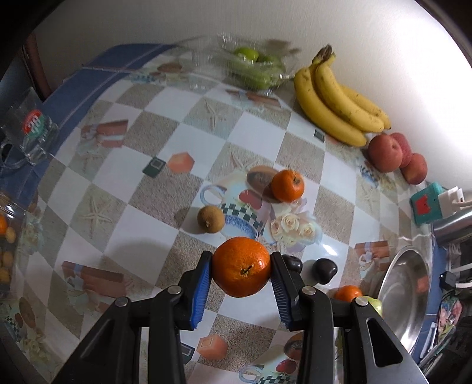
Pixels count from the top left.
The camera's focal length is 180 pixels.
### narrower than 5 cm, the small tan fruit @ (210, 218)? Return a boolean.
true

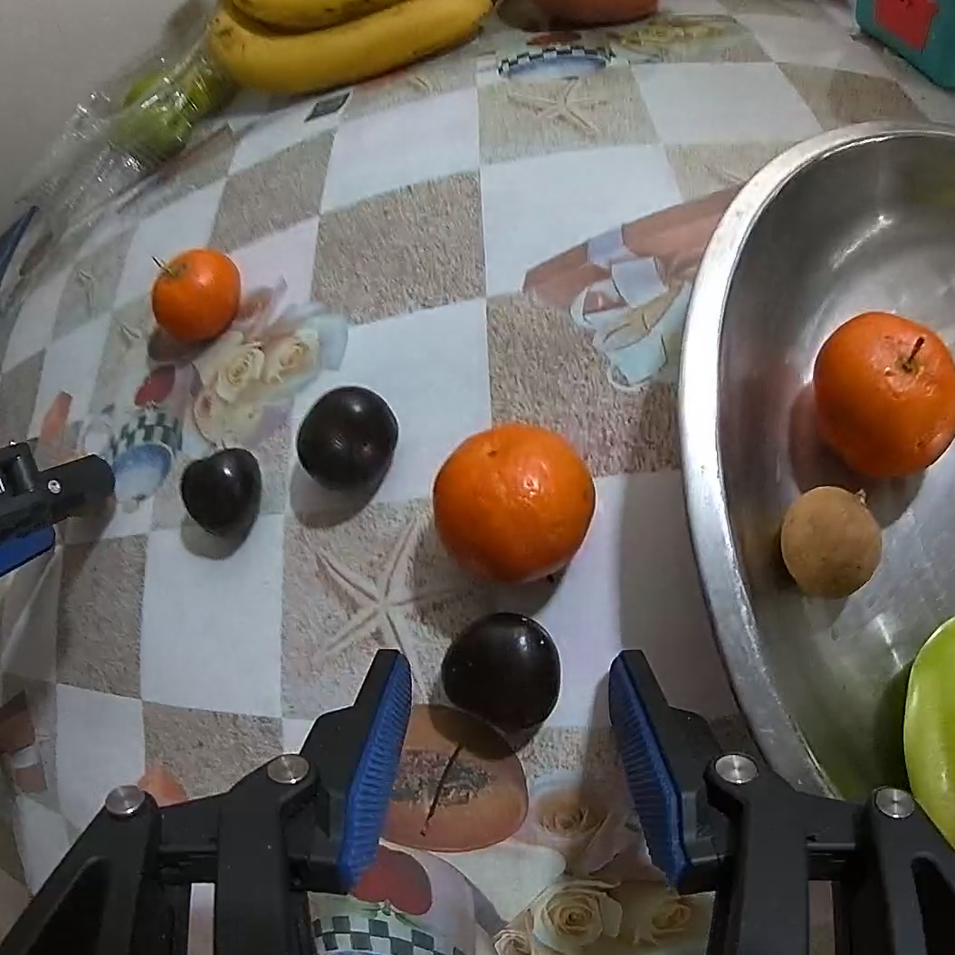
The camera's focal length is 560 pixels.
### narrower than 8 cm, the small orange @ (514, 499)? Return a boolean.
true

